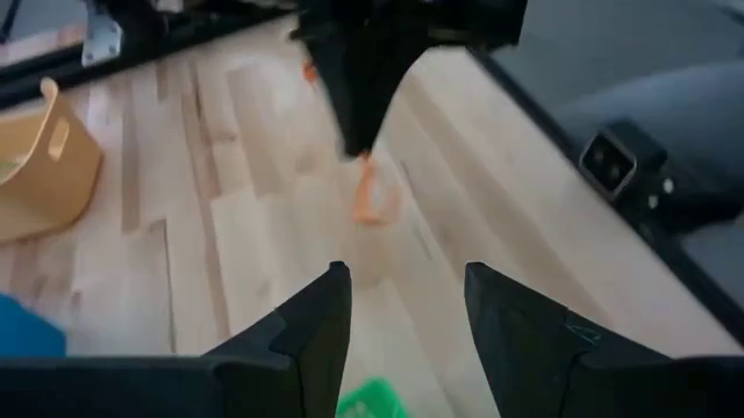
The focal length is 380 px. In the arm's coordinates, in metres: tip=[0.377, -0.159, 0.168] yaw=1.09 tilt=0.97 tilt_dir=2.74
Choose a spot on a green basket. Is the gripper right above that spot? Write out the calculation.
Green basket: at (365, 398)
Where the gripper would land: (421, 389)
Offset right in the image ≈ -0.031 m
Offset up in the image ≈ -0.013 m
Image right, in the arm's axes = (cos(yaw), sin(yaw)) = (cos(1.09), sin(1.09)) = (0.462, 0.887)
Image up, in the arm's axes = (-sin(yaw), cos(yaw)) = (-0.887, 0.462)
Move = offset right × image right + offset up × image up = -0.031 × (0.462, 0.887) + (-0.013) × (-0.887, 0.462) = (-0.003, -0.034) m
New position = tip + move = (0.377, -0.159) + (-0.003, -0.034) = (0.374, -0.193) m
Distance to move = √((-0.003)² + (-0.034)²) = 0.034 m
Lined up (within 0.02 m)? 0.034 ≥ 0.02, so no
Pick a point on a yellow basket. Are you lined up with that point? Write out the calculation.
Yellow basket: at (50, 150)
Where the gripper would land: (421, 389)
Offset right in the image ≈ -0.314 m
Offset up in the image ≈ 0.186 m
Image right, in the arm's axes = (cos(yaw), sin(yaw)) = (cos(1.09), sin(1.09)) = (0.462, 0.887)
Image up, in the arm's axes = (-sin(yaw), cos(yaw)) = (-0.887, 0.462)
Move = offset right × image right + offset up × image up = -0.314 × (0.462, 0.887) + 0.186 × (-0.887, 0.462) = (-0.310, -0.193) m
New position = tip + move = (0.377, -0.159) + (-0.310, -0.193) = (0.067, -0.352) m
Distance to move = √((-0.310)² + (-0.193)²) = 0.365 m
Lined up (within 0.02 m)? 0.365 ≥ 0.02, so no
